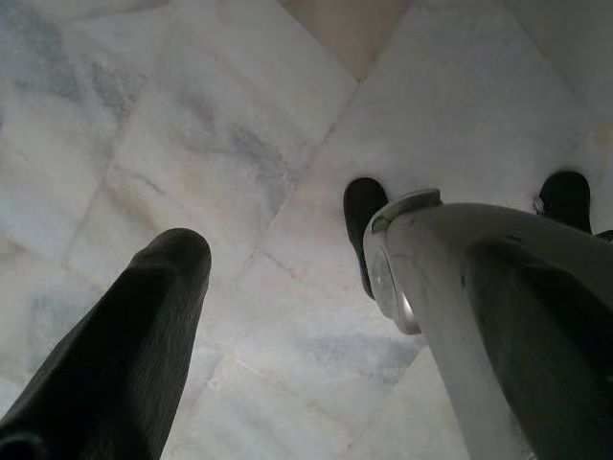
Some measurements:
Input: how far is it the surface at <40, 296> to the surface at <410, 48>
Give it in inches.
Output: It comes to 26.4 in.
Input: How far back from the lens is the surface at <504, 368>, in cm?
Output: I'd estimate 8.4 cm.
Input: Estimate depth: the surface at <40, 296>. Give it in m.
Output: It's 0.621 m away.
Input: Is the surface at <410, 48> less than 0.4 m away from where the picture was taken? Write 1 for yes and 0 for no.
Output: 0
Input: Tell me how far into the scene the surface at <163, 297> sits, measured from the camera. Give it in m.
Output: Somewhere near 0.069 m.
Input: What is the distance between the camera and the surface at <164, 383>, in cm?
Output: About 7.0 cm.
